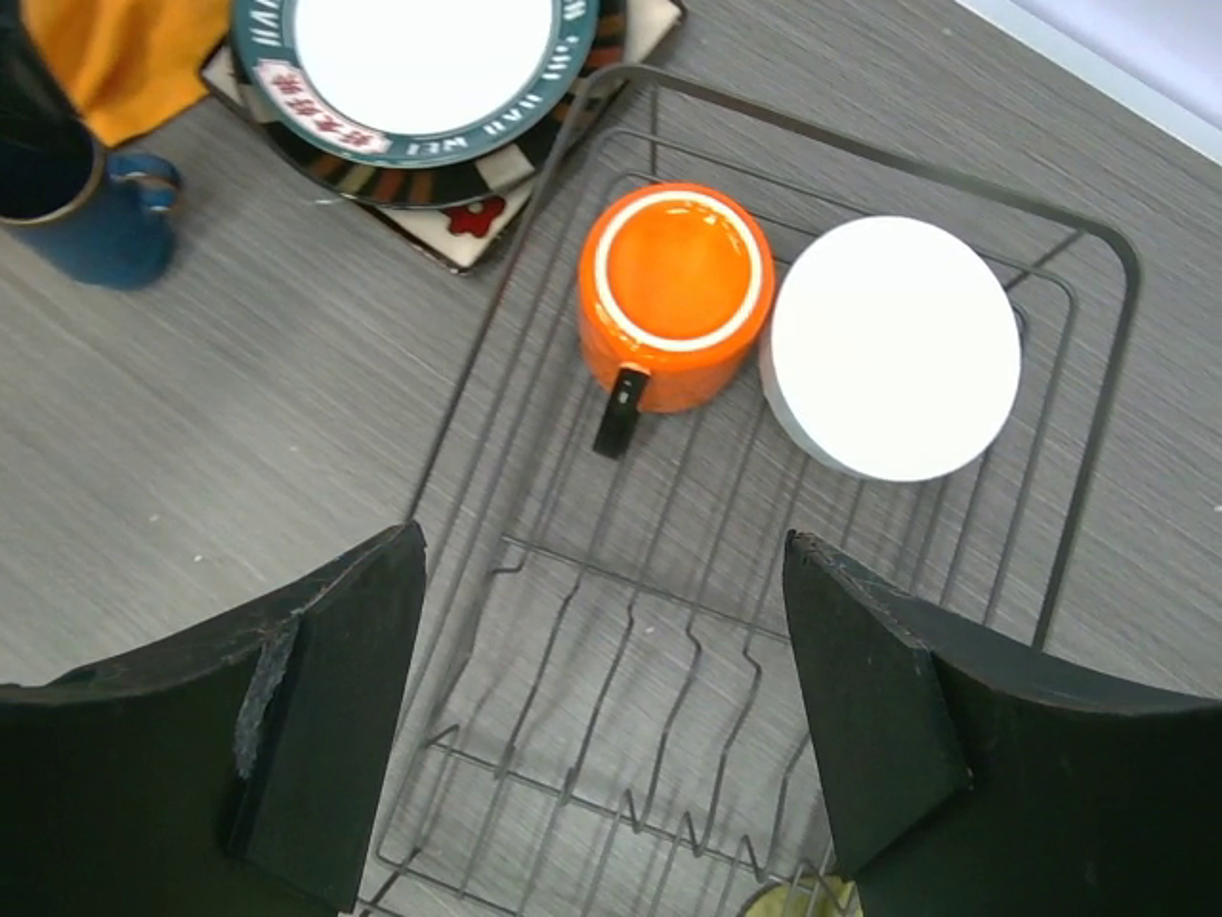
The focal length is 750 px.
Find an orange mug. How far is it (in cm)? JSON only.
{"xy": [676, 277], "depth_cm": 31.2}
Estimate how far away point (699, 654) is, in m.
0.39
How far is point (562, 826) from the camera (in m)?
0.38
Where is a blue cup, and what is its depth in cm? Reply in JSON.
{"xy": [90, 209], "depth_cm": 35.6}
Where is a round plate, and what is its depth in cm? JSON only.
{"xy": [409, 85], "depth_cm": 41.7}
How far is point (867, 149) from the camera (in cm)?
31.4
